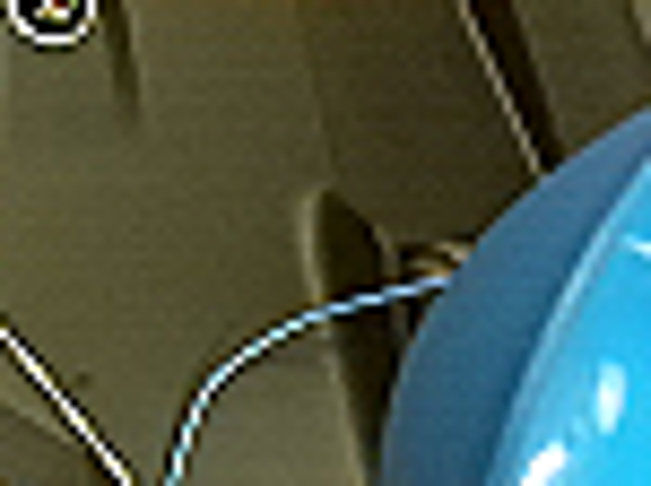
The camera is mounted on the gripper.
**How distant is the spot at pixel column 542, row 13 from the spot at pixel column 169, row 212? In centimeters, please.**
35.2 cm

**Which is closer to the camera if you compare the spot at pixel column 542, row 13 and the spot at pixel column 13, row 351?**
the spot at pixel column 13, row 351

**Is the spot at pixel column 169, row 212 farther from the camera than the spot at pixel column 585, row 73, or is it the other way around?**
the spot at pixel column 585, row 73

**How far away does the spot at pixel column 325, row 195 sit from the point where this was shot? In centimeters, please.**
48.8 cm

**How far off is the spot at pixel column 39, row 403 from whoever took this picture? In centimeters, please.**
38.9 cm

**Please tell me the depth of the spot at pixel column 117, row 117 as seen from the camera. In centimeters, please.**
45.2 cm

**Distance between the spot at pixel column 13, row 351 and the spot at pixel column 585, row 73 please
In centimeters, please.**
46.4 cm

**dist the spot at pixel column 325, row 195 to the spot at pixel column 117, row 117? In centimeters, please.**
13.5 cm

